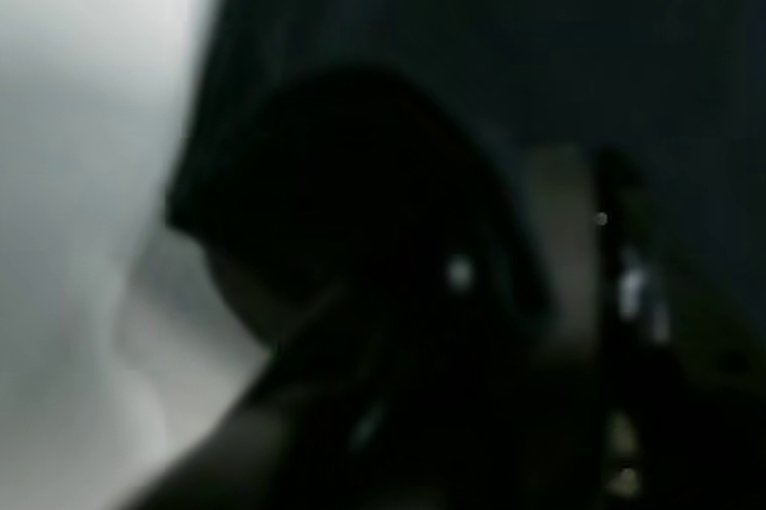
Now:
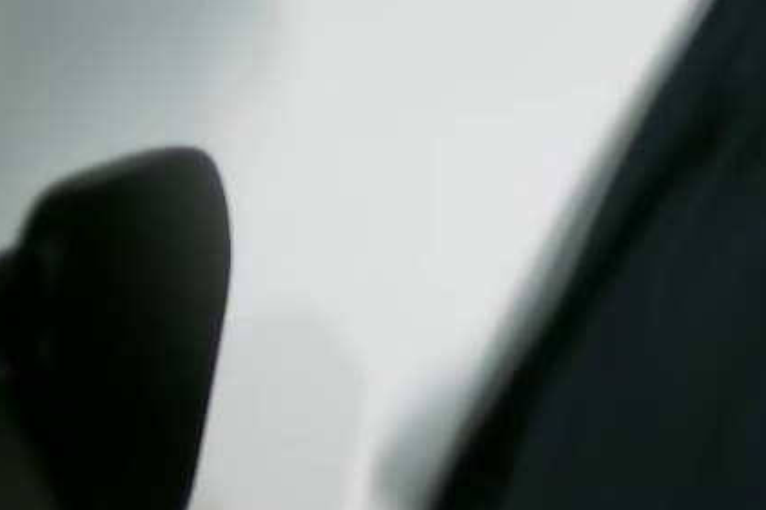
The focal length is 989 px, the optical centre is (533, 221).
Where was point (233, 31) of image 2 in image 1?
out of view
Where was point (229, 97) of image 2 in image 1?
out of view
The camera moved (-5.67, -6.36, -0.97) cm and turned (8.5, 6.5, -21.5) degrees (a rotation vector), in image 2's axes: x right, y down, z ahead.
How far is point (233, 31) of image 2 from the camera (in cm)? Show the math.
In image 1: out of view, so can't triangulate
Estimated depth ≈ 23.2 cm
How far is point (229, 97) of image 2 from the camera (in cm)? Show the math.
In image 1: out of view, so can't triangulate
Estimated depth ≈ 22.6 cm
